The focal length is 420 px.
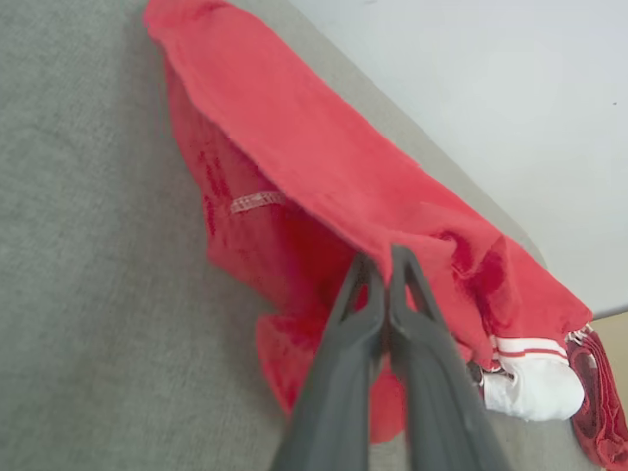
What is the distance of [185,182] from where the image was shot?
21.3 centimetres

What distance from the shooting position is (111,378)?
0.158 metres

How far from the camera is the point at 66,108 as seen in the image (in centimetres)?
18.7

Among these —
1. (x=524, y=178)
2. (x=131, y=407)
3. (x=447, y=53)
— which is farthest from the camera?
(x=524, y=178)

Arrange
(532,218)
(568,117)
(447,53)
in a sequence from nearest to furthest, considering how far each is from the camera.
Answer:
1. (447,53)
2. (568,117)
3. (532,218)

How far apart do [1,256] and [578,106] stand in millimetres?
727

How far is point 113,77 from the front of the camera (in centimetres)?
21.0

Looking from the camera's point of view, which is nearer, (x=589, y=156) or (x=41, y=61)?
(x=41, y=61)

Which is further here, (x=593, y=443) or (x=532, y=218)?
(x=532, y=218)

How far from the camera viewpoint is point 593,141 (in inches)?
26.00

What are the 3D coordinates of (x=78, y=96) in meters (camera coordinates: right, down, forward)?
(-0.101, -0.061, 0.193)

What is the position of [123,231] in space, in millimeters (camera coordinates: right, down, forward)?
(-78, -1, 182)

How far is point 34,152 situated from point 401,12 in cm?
48.5

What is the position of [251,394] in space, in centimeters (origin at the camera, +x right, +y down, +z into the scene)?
(-2.8, 7.3, 19.3)

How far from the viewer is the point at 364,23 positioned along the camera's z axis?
535mm

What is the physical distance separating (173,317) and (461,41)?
0.537 meters

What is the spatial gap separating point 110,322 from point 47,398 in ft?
0.105

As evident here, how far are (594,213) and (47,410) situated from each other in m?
0.942

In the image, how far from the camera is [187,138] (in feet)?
0.702

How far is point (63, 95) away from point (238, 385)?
0.478ft

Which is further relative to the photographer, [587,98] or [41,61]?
[587,98]

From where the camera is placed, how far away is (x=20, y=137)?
0.169 m

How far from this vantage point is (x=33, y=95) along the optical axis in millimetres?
179
